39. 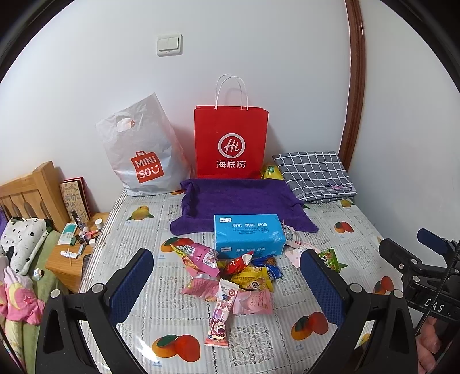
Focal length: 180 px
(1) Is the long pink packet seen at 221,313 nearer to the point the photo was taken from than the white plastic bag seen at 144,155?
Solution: yes
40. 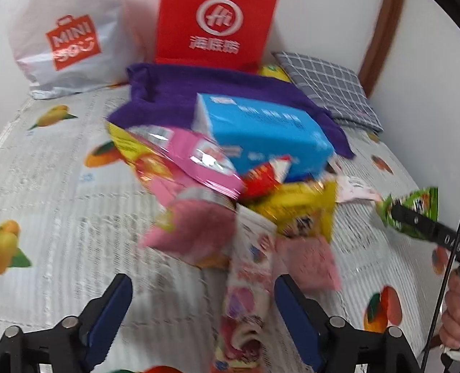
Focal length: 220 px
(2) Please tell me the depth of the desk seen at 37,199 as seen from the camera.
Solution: roughly 16.0 centimeters
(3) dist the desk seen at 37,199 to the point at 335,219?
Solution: roughly 32.6 centimeters
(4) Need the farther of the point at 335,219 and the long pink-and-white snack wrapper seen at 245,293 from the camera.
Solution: the point at 335,219
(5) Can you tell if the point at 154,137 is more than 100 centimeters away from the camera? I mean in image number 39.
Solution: no
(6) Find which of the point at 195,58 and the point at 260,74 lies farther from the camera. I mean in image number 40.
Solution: the point at 260,74
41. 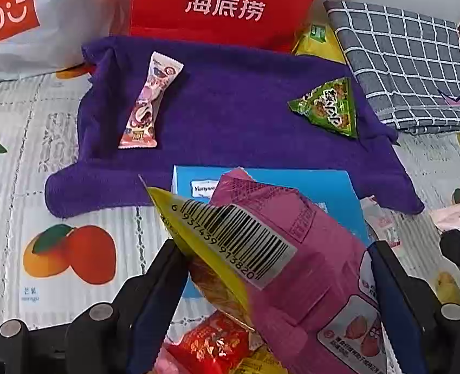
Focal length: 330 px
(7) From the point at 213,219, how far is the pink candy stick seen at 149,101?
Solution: roughly 25.3 centimeters
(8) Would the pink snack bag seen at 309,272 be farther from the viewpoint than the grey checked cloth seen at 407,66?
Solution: no
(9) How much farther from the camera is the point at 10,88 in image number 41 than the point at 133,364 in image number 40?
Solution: 23.0 centimeters
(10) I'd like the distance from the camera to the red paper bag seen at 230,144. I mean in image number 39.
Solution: roughly 53.1 centimeters
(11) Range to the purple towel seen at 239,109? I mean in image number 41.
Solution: roughly 38.4 centimeters
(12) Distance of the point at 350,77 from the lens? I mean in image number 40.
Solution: roughly 58.5 centimeters
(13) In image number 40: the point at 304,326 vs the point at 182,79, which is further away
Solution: the point at 182,79
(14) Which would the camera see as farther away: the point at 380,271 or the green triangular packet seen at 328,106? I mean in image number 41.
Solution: the green triangular packet seen at 328,106
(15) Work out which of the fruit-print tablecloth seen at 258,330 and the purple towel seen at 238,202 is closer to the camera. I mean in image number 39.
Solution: the fruit-print tablecloth
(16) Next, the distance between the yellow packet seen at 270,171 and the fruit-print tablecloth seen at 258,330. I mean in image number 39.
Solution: roughly 52.7 centimeters
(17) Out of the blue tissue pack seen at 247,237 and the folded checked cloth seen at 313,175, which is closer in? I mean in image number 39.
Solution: the blue tissue pack
